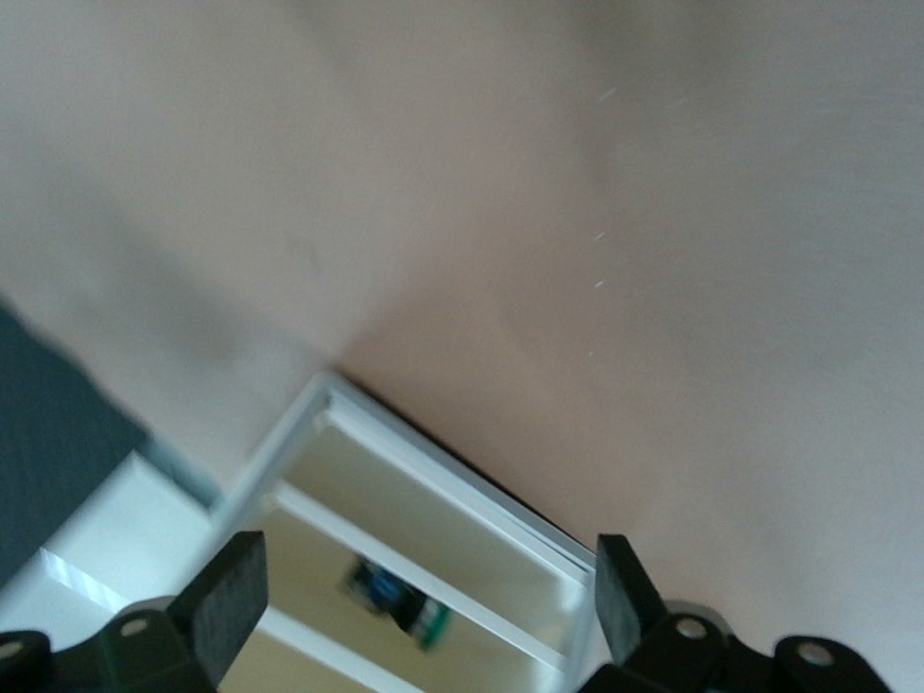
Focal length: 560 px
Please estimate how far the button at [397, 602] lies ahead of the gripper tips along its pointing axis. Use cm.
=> The button at [397, 602]: 22.4 centimeters.
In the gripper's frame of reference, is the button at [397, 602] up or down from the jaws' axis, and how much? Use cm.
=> Go 13.7 centimeters down.
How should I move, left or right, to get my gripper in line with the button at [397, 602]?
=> Left.
